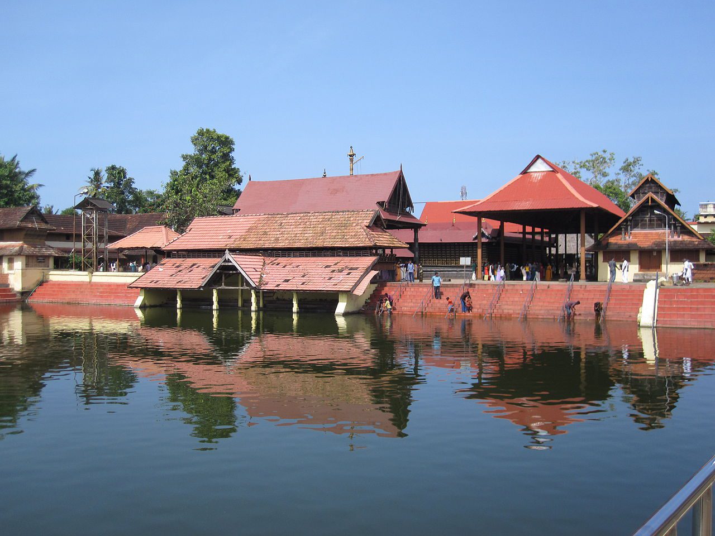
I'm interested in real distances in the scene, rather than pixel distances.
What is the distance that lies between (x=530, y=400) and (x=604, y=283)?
60.3 ft

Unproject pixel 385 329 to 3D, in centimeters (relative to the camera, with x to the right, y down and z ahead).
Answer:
(113, 245, 2633)

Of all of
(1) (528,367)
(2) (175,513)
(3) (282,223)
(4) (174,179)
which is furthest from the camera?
(4) (174,179)

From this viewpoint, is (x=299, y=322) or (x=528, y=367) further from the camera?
(x=299, y=322)

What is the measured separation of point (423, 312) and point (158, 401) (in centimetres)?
1937

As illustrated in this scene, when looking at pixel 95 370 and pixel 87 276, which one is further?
pixel 87 276

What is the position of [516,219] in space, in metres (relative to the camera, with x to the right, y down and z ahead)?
(9.16, -2.82, 37.84)

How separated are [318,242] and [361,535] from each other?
92.6ft

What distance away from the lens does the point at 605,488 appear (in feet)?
29.2

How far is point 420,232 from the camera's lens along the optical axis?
4450 centimetres

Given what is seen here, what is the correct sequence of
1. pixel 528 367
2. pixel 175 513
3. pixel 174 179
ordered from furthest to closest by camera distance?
pixel 174 179 > pixel 528 367 > pixel 175 513

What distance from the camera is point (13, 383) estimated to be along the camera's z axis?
51.2 feet

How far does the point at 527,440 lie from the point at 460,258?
3195cm

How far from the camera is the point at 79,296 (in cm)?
4072

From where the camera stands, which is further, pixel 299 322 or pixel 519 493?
pixel 299 322

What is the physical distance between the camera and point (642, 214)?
3425 centimetres

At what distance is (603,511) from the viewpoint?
8164 mm

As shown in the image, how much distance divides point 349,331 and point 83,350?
31.5 feet

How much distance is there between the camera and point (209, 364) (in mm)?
18234

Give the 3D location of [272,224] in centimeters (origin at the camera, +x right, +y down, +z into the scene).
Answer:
(-501, -260, 3888)

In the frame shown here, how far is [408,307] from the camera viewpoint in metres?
32.4

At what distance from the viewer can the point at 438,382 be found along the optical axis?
1580cm

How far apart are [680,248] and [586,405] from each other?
890 inches
